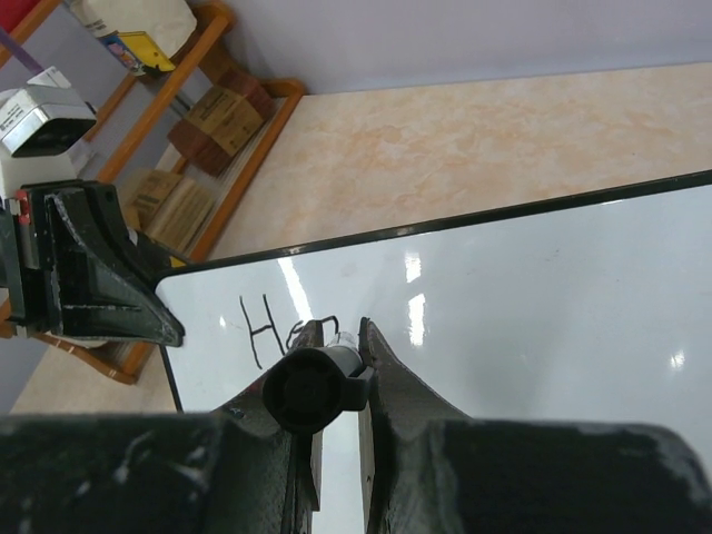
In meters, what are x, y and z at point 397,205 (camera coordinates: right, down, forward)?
(0.048, -0.074, 0.497)

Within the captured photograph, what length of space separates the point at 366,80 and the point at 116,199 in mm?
434

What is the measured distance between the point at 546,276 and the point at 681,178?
63mm

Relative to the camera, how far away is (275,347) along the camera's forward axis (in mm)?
266

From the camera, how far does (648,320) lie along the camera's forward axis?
0.568 feet

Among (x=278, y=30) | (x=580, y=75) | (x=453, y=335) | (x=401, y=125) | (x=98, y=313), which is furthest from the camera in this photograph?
(x=278, y=30)

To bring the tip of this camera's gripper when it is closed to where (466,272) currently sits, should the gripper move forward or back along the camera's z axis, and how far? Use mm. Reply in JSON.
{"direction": "forward", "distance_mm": 53}

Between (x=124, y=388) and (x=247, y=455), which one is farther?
(x=124, y=388)

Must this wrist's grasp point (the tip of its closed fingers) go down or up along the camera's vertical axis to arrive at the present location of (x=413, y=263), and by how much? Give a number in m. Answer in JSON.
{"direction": "up", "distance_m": 0.024}

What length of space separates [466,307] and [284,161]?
48.0 cm

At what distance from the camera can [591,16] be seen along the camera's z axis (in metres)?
0.425

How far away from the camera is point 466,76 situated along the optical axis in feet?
1.791

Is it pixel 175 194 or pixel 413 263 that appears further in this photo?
pixel 175 194

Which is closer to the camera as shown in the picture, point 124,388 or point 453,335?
point 453,335

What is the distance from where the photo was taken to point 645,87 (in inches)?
16.68

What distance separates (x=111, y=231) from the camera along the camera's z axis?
288mm

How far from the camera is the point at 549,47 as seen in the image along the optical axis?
1.549ft

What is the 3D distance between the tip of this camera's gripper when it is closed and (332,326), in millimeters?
91

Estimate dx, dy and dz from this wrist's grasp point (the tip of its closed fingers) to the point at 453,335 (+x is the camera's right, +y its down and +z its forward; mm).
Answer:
(50, 10, 57)

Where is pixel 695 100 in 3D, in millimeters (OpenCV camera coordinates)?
(313, -156, 396)

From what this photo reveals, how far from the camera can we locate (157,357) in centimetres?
55.6

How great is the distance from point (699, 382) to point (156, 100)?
23.68 inches

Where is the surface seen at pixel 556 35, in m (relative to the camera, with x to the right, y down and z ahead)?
(0.213, -0.249, 0.456)

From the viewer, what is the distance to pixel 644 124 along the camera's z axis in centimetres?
40.7

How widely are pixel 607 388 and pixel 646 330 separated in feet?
0.092

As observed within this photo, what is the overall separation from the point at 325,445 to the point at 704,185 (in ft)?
0.718

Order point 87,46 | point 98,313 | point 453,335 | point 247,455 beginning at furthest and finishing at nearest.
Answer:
1. point 87,46
2. point 98,313
3. point 453,335
4. point 247,455
